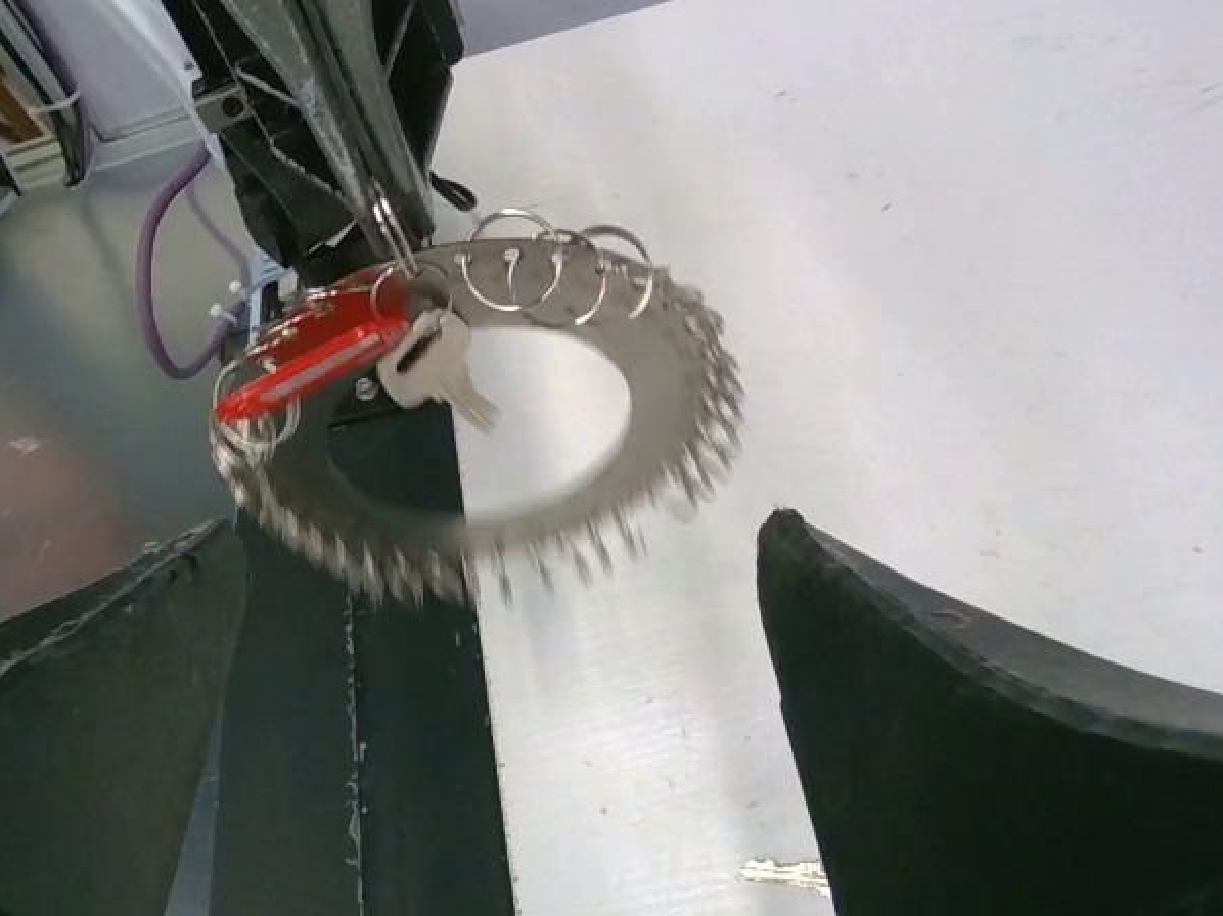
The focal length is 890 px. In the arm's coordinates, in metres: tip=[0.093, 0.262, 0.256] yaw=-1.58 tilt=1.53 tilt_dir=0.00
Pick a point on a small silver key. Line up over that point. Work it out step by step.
Small silver key: at (424, 369)
Going straight down, the gripper lands at: (652, 856)
Error right in the picture ≈ -0.024 m
Error up in the picture ≈ 0.060 m
Picture right, in the arm's axes = (cos(yaw), sin(yaw)) = (cos(-1.58), sin(-1.58)) = (-0.009, -1.000)
Picture up, in the arm's axes = (-sin(yaw), cos(yaw)) = (1.000, -0.009)
Move = error right × picture right + error up × picture up = -0.024 × (-0.009, -1.000) + 0.060 × (1.000, -0.009) = (0.060, 0.023) m
New position = tip + move = (0.093, 0.262) + (0.060, 0.023) = (0.153, 0.285) m
Distance to move = √(0.060² + 0.023²) = 0.064 m
Lined up before moving (within 0.02 m)? 0.064 ≥ 0.02, so no
